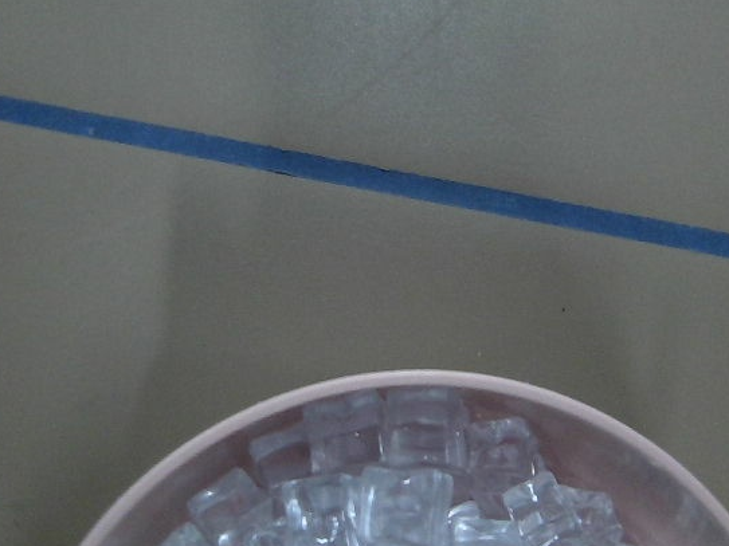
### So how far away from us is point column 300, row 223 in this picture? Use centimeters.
25

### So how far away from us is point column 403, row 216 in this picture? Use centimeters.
25

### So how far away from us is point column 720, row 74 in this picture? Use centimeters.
26

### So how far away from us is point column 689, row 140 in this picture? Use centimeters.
26

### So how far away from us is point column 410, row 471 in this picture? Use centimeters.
19

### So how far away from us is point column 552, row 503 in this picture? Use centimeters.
20

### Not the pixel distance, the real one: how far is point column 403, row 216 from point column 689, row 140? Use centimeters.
12

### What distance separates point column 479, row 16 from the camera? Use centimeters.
25

